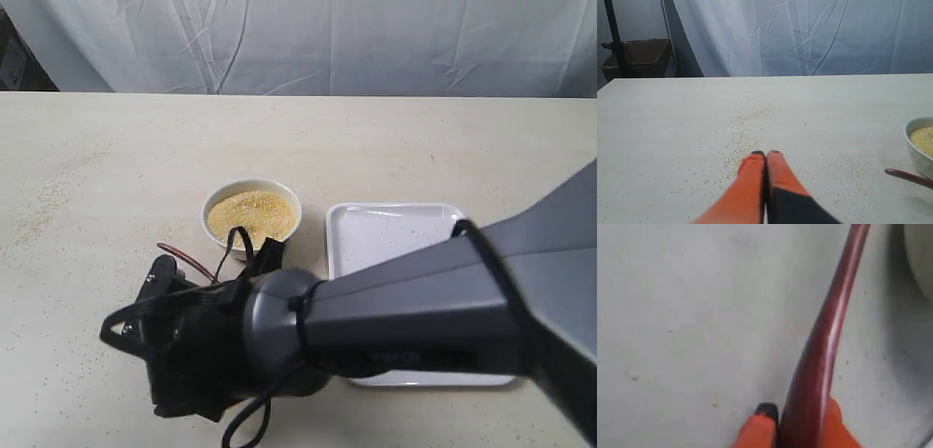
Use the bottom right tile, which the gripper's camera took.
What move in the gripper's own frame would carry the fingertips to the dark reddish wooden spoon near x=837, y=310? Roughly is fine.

1 cm to the right, 5 cm up and 1 cm back in the gripper frame.

